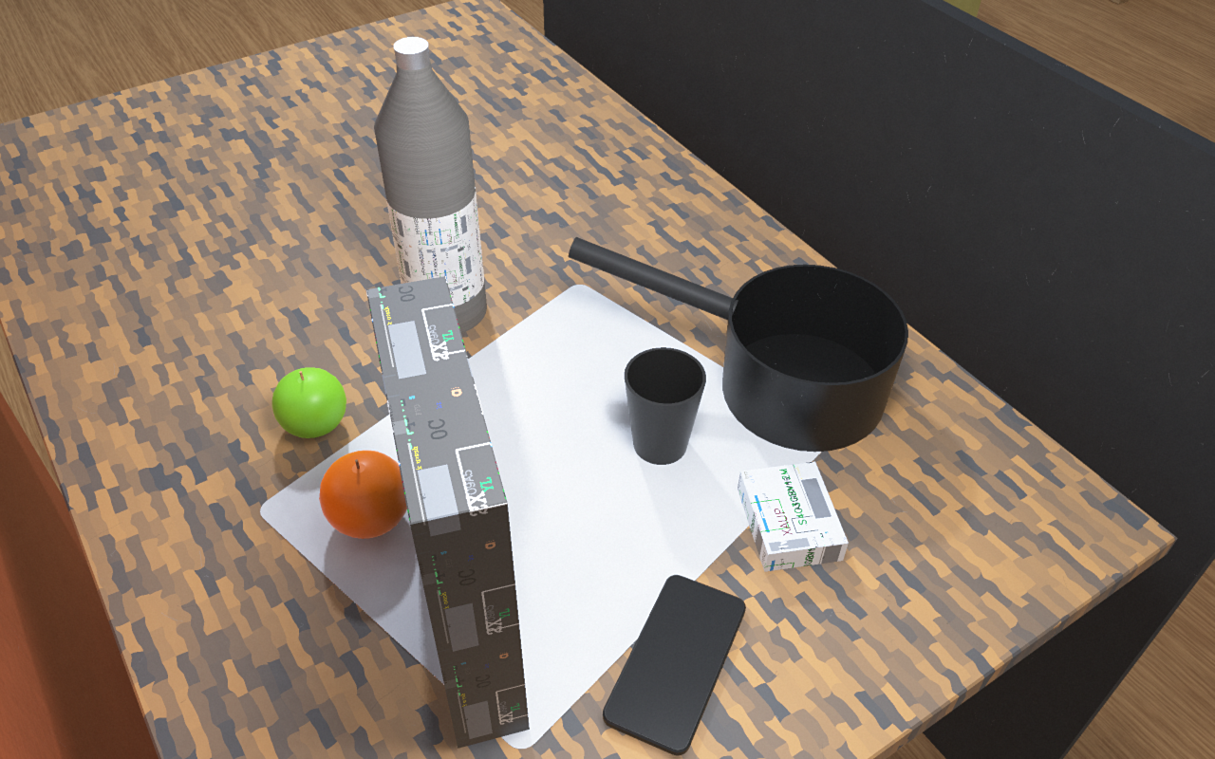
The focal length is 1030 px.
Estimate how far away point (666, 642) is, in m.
0.834
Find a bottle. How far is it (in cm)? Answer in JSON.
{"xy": [431, 182], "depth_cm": 95.8}
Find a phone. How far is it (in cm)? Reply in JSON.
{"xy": [675, 664], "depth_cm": 82.1}
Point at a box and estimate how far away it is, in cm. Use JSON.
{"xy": [453, 507], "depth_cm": 58.2}
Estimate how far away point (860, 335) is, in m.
1.061
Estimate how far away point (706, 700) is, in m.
0.800
